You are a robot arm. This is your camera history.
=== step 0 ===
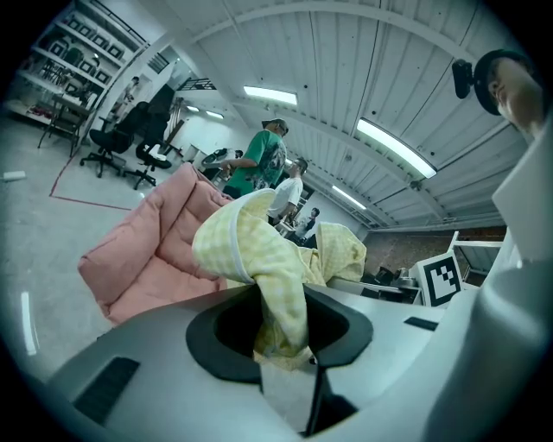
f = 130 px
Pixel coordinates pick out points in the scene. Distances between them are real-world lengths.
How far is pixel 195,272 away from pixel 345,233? 0.71 m
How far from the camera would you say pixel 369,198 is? 3.55 m
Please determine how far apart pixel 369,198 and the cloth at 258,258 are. 4.54 m
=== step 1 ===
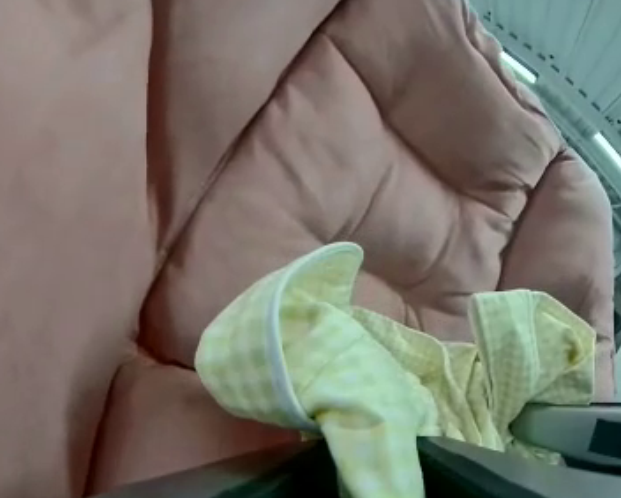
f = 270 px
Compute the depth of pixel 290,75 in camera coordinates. 0.21 m
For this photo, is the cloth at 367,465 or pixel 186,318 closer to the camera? The cloth at 367,465
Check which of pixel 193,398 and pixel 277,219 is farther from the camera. Pixel 277,219
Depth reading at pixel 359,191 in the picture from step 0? 3.61 m
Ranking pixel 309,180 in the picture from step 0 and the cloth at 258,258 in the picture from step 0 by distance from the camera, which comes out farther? Pixel 309,180 in the picture from step 0
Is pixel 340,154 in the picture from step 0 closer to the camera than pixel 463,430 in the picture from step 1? No
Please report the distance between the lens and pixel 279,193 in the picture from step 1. 0.20 m
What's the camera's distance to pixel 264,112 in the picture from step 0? 2.89 m
